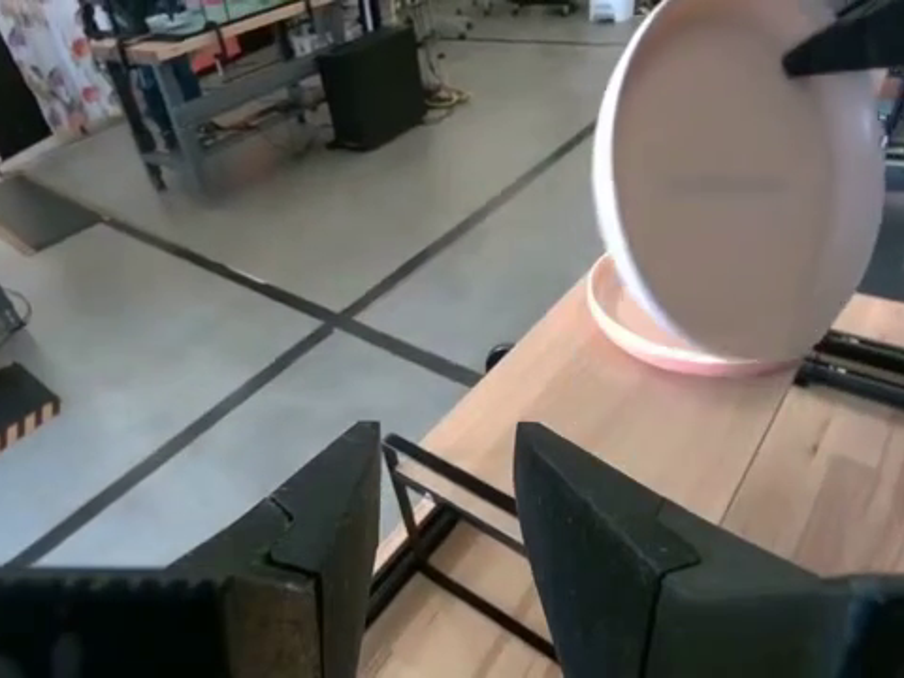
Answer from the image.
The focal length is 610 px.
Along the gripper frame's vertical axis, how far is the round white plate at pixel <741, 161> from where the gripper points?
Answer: 3.7 cm up
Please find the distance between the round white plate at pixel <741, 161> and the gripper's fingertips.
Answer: 29.6 cm
